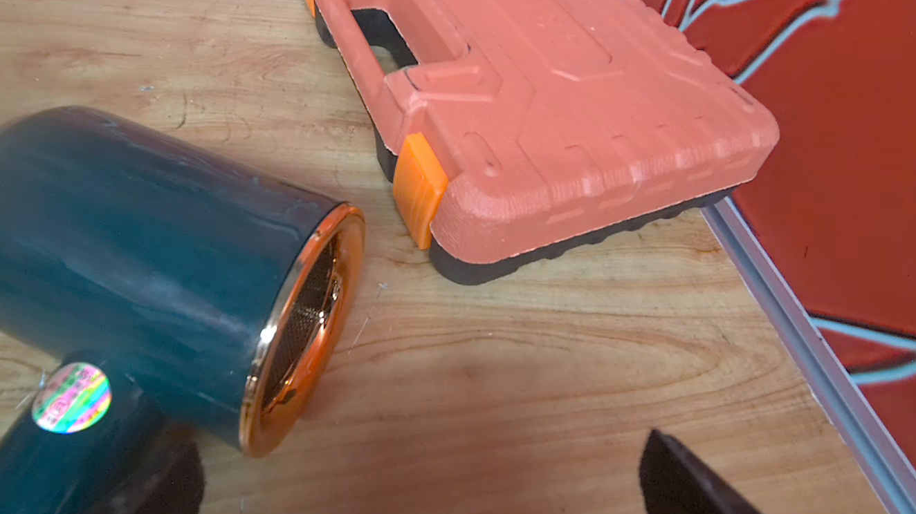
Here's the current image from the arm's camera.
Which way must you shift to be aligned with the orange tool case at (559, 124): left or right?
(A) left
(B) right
(B)
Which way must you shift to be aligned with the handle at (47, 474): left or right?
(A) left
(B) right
(A)
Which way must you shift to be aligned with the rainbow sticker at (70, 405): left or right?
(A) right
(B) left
(B)
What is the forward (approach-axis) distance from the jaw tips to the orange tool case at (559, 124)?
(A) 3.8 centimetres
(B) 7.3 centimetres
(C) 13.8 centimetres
(C)
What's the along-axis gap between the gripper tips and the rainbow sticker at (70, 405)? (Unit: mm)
20 millimetres.
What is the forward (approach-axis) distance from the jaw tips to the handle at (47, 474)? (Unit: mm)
7 millimetres.
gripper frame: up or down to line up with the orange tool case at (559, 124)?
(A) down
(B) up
(B)
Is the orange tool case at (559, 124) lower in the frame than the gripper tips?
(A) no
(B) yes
(A)
